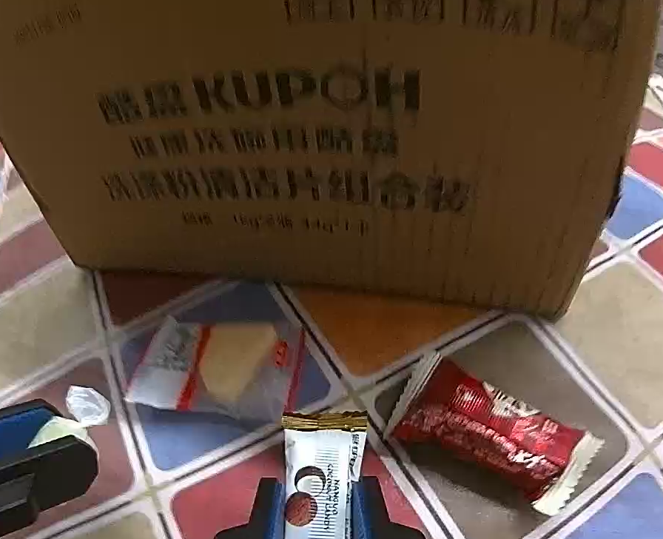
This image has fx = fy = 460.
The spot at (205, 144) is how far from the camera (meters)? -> 0.141 meters
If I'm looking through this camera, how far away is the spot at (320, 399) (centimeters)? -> 15.0 centimeters
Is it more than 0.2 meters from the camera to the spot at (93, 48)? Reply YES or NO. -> NO
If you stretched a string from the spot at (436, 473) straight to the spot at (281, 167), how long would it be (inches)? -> 4.2 inches
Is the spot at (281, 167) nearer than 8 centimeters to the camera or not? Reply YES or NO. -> NO
